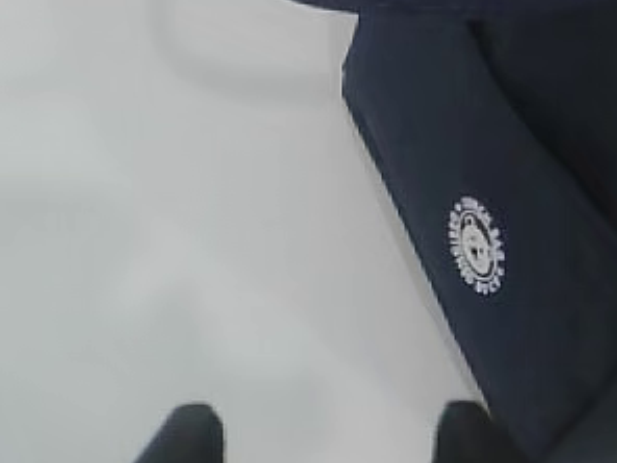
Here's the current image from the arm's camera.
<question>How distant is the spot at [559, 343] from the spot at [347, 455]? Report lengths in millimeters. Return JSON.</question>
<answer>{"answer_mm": 91}</answer>
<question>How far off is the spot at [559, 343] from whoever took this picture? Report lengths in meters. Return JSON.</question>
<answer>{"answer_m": 0.327}</answer>
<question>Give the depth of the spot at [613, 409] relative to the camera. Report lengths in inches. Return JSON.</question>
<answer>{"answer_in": 12.7}</answer>
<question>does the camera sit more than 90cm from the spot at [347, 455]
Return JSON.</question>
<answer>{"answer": false}</answer>
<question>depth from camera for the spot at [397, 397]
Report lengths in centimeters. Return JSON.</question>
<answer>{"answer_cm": 38.4}</answer>
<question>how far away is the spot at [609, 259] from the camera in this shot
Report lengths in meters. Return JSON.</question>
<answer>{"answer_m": 0.294}</answer>
